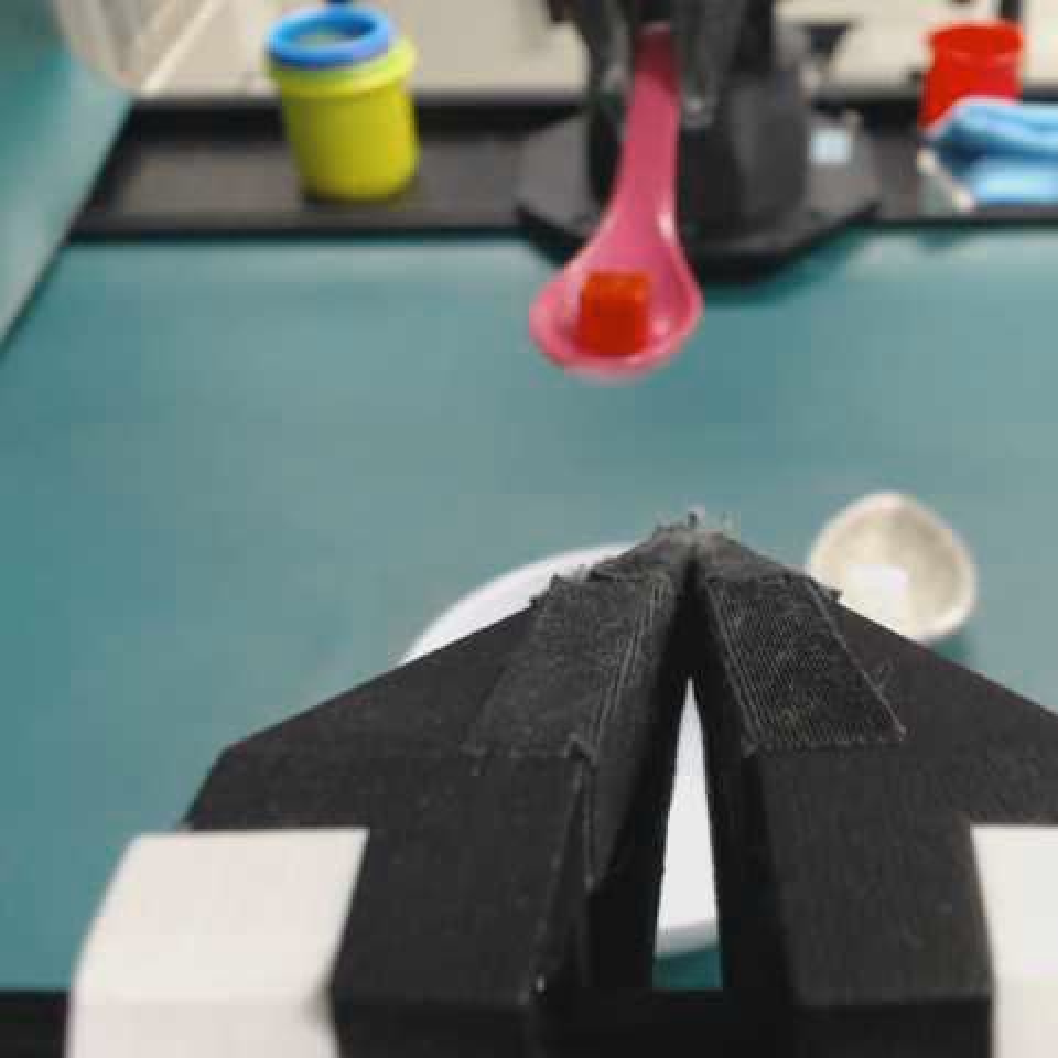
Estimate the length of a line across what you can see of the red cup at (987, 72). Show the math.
Actual span ≈ 5.7 cm
Edges: (929, 72), (1019, 72)
Span in pixels = 1019 - 929 = 90 px
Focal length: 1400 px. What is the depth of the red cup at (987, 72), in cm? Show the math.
Depth = focal length · actual span / span in pixels = 1400 · 5.7 / 90 = 88.7 cm
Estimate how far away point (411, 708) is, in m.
0.07
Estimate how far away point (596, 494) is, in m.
0.60
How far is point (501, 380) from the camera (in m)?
0.68
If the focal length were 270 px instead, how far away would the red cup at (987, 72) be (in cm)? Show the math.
Depth = focal length · actual span / span in pixels = 270 · 5.7 / 90 = 17.1 cm
